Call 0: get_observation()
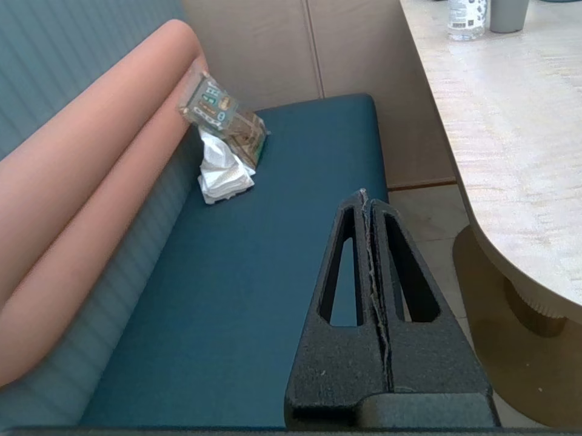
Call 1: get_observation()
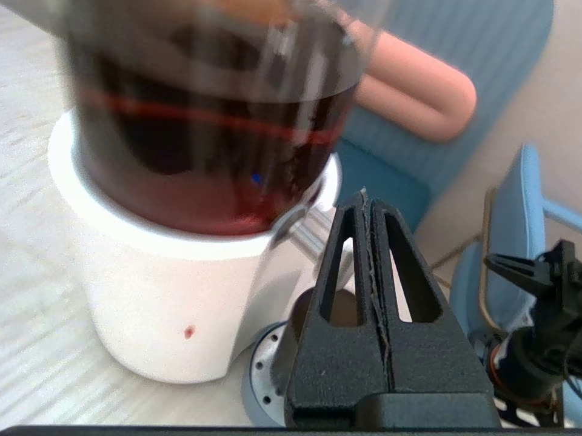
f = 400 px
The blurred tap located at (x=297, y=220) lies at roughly 0.290 m from the camera.
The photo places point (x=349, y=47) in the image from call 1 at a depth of 0.232 m.
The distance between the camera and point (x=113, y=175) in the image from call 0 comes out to 0.741 m.
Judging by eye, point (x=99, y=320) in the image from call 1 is 0.404 m from the camera.
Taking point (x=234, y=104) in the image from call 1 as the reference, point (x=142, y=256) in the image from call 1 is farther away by 0.062 m.
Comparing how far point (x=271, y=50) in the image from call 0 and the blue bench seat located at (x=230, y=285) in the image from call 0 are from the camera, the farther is point (x=271, y=50) in the image from call 0.
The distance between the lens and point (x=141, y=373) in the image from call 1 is 0.417 m.
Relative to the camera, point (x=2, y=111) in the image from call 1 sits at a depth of 0.657 m.
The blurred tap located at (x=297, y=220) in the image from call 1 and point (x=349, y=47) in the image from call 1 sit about 0.122 m from each other.
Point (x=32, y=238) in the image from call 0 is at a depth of 0.566 m.
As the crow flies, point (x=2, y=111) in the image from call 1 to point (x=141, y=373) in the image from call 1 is 0.501 m.
